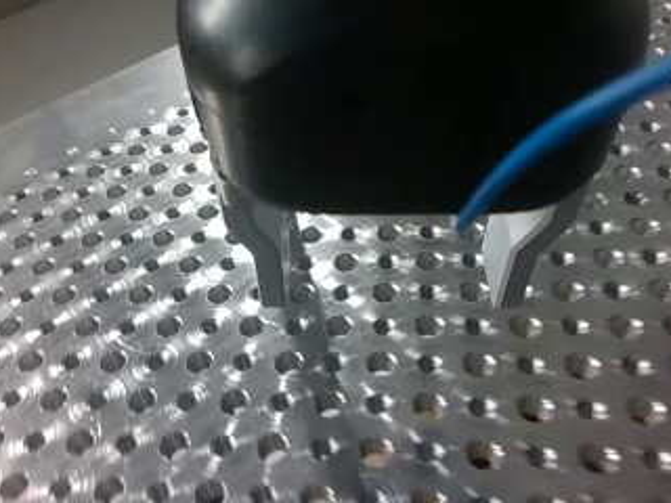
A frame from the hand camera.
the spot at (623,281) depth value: 19.9 cm.
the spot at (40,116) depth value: 31.5 cm.
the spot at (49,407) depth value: 19.6 cm.
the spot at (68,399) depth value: 19.5 cm.
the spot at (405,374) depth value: 18.6 cm.
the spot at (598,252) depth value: 21.0 cm.
